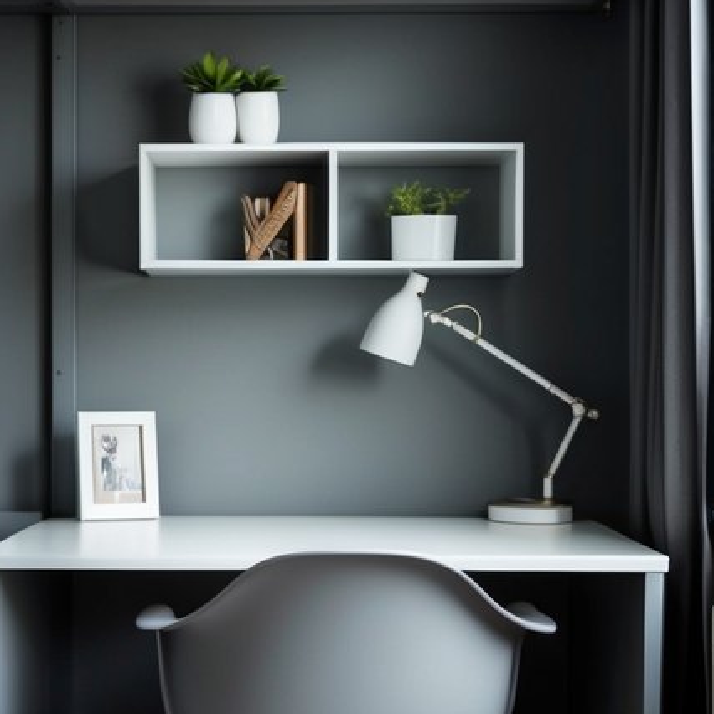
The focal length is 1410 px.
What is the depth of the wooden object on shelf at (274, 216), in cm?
249.0
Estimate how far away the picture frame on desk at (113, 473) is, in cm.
253.1
